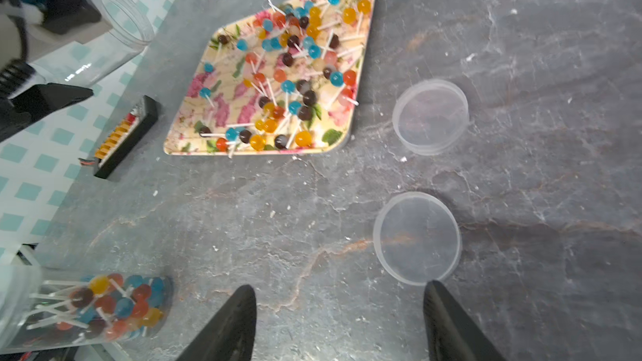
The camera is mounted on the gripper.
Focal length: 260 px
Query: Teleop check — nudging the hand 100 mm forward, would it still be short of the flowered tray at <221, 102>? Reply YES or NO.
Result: YES
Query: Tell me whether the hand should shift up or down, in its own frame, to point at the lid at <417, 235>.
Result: down
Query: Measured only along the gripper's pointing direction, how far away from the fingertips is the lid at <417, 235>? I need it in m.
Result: 0.075 m
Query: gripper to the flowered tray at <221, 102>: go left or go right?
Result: left
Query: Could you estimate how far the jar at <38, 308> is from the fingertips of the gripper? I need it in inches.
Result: 9.8 in
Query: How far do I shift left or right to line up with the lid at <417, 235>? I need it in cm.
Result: right: 5.4 cm
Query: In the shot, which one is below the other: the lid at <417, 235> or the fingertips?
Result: the fingertips
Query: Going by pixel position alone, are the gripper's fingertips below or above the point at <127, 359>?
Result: above
